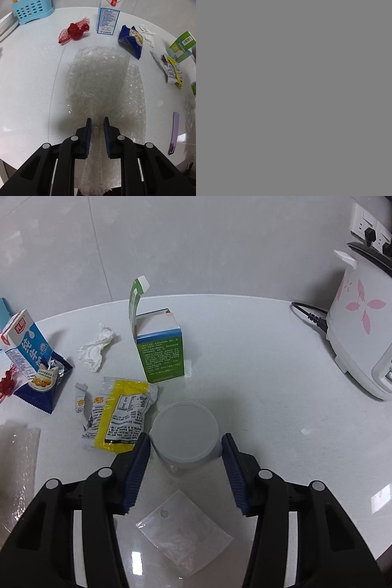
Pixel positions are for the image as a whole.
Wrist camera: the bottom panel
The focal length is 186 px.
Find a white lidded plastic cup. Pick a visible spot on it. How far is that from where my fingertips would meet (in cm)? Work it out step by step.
Where the fingertips would meet: pixel (188, 443), depth ≈ 12.9 cm
White lidded plastic cup: pixel (184, 425), depth ≈ 10.0 cm
Ahead = object depth - fingertip depth = 10.0 - 12.9 = -2.9 cm
Right of the fingertips ≈ -0.3 cm
Down from the fingertips ≈ -1.8 cm
Distance = √(ahead² + right² + down²) = √((-2.9)² + (-0.3)² + (-1.8)²) = 3.4 cm
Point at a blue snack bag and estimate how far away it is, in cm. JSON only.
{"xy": [44, 386], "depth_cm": 20.2}
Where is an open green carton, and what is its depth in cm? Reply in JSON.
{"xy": [160, 356], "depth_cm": 19.6}
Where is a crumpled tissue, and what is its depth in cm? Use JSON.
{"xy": [95, 347], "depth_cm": 25.6}
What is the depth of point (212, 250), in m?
0.268
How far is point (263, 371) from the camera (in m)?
0.239
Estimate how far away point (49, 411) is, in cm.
20.9
